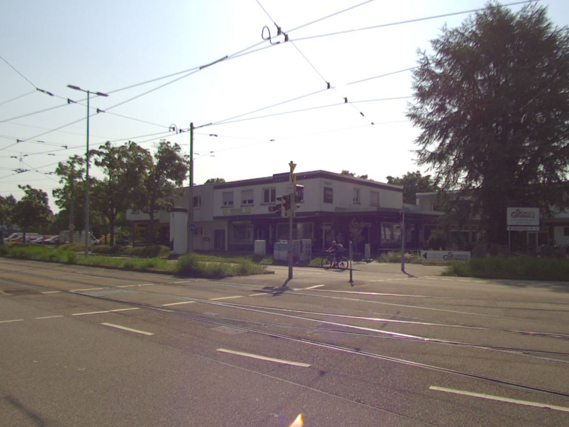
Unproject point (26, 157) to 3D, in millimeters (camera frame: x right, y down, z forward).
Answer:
(-13126, -2746, 22647)

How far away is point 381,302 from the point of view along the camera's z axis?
11.1m

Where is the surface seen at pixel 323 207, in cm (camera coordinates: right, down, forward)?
(324, -48, 3573)

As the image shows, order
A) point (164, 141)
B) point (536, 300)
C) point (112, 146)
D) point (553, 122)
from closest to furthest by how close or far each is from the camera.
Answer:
point (536, 300) → point (553, 122) → point (164, 141) → point (112, 146)

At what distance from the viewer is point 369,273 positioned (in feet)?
76.8

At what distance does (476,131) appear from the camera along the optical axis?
3359 centimetres

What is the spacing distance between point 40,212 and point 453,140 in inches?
2400

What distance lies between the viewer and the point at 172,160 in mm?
40448

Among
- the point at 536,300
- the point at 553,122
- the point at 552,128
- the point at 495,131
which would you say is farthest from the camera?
the point at 495,131

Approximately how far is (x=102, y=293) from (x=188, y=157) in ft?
81.4

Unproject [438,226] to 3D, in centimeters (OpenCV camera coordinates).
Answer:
(1275, 103, 3590)

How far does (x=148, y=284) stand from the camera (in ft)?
51.2

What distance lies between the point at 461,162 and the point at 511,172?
13.3ft

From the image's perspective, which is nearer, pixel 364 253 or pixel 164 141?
pixel 364 253

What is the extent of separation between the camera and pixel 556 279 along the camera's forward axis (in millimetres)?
19547

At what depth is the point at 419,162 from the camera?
3576cm

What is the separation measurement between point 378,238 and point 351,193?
4879 mm

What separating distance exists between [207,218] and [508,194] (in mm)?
27948

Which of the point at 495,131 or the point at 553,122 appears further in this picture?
the point at 495,131

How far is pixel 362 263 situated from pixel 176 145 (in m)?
22.7

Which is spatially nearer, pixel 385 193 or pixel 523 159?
pixel 523 159

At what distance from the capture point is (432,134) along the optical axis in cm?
3232

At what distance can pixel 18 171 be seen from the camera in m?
27.0
